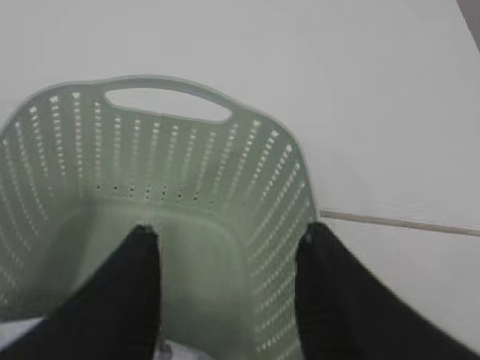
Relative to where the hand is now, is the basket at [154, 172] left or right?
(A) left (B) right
(A) left
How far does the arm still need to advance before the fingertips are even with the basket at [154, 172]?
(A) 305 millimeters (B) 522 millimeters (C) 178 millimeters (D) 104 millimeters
(C) 178 millimeters
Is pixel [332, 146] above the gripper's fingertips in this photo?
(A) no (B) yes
(B) yes
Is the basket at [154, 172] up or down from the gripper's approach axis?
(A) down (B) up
(A) down
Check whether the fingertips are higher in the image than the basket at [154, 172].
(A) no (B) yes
(A) no
